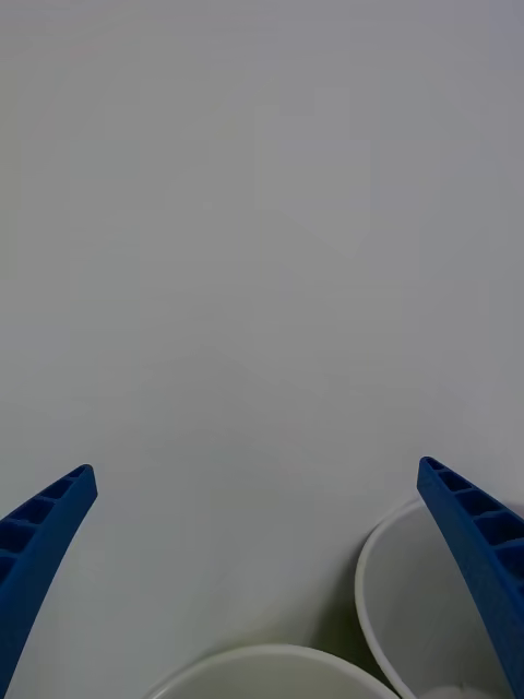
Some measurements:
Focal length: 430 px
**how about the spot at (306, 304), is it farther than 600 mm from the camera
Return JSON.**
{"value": false}

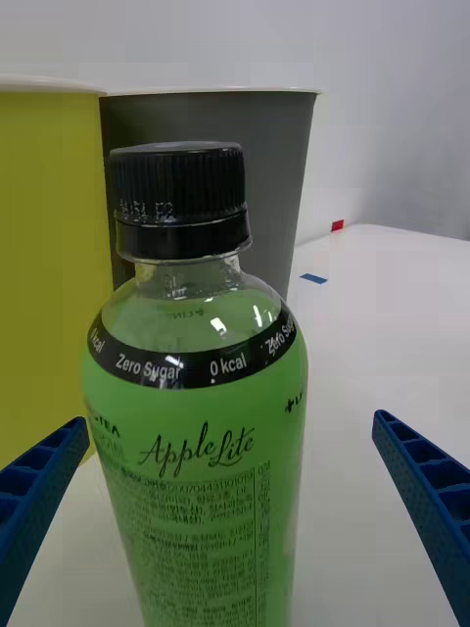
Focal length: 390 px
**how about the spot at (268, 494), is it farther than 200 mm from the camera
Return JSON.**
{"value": false}

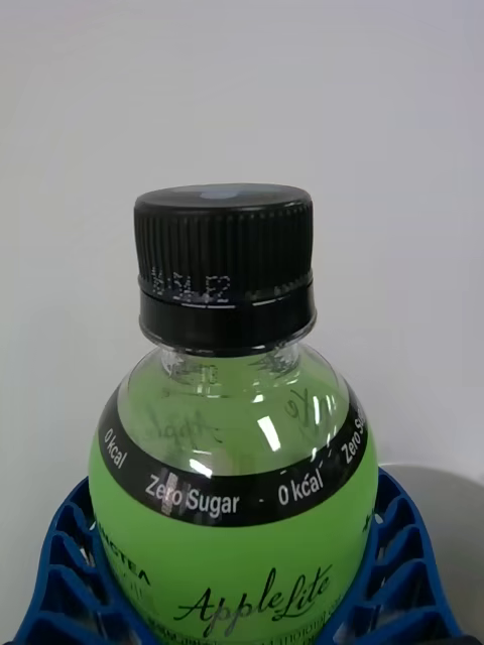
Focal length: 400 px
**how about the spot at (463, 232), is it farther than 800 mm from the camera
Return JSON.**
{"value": false}

